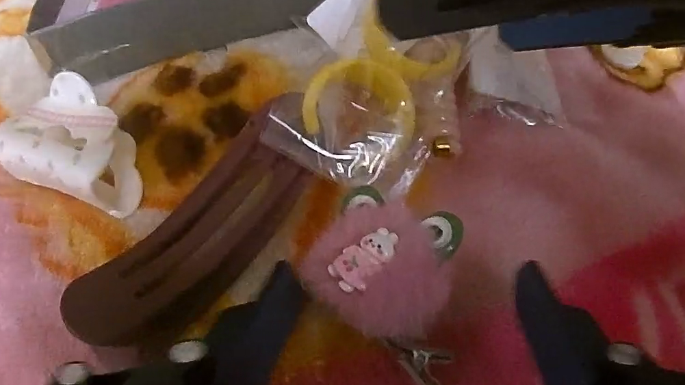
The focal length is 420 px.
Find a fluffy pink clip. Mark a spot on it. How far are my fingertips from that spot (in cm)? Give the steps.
Where the fingertips would meet: pixel (403, 278), depth ~ 13.1 cm
Fluffy pink clip: pixel (391, 273), depth ~ 9.9 cm
Ahead = object depth - fingertip depth = 9.9 - 13.1 = -3.2 cm
Right of the fingertips ~ -0.3 cm
Down from the fingertips ~ -1.0 cm
Straight-line distance = sqrt(ahead**2 + right**2 + down**2) = sqrt((-3.2)**2 + (-0.3)**2 + (-1.0)**2) = 3.4 cm
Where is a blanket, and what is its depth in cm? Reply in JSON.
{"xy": [610, 177], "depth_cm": 15.3}
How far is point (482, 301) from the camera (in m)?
0.124
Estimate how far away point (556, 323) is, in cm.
8.7
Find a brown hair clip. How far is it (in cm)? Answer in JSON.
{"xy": [186, 252], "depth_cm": 11.3}
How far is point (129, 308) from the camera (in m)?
0.093
